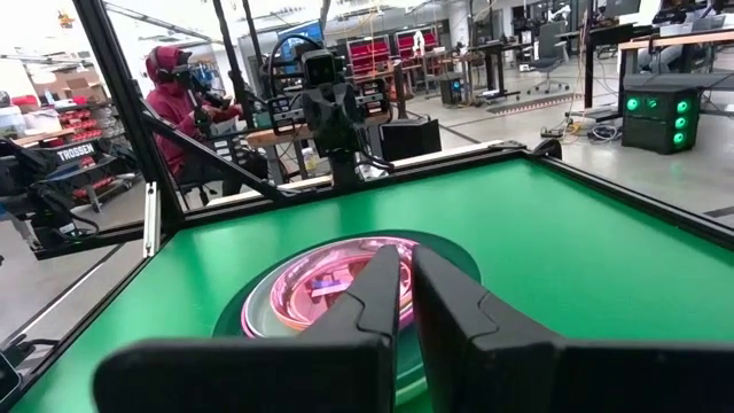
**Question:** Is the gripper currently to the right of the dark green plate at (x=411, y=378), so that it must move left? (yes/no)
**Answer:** no

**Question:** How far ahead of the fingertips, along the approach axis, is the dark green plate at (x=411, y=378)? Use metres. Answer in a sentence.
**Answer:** The gripper's remaining advance to be level with the dark green plate at (x=411, y=378) is 0.103m.

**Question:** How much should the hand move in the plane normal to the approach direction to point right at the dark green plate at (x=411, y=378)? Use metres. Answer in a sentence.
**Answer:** The sideways and vertical offset from the gripper's axis to the dark green plate at (x=411, y=378) is 0.020m right and 0.145m down.

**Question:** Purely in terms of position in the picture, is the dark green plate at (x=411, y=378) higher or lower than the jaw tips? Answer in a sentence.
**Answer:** The dark green plate at (x=411, y=378) is lower in the picture.

